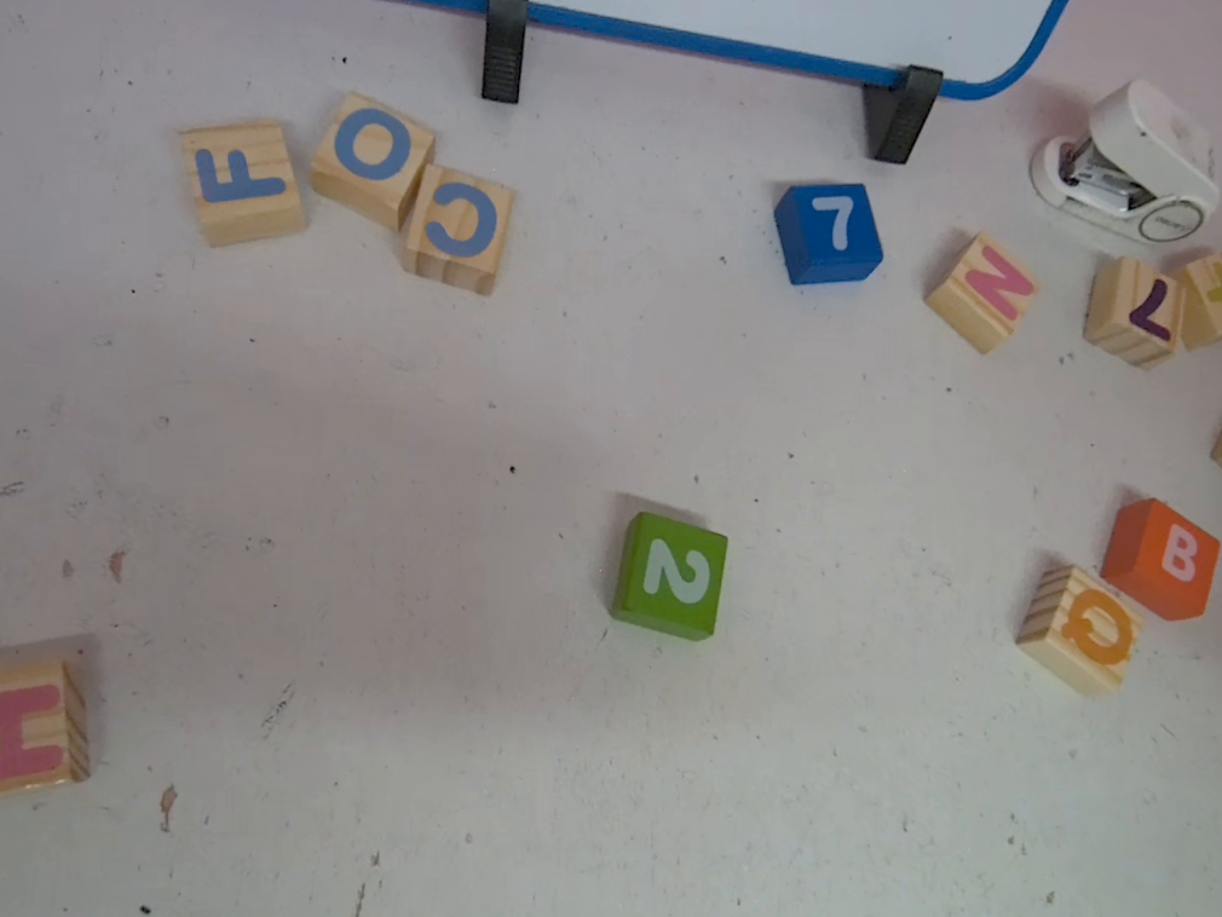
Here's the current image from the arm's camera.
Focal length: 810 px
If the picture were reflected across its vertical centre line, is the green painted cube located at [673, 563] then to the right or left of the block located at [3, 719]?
left
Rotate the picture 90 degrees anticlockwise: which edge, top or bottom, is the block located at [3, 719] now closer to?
bottom
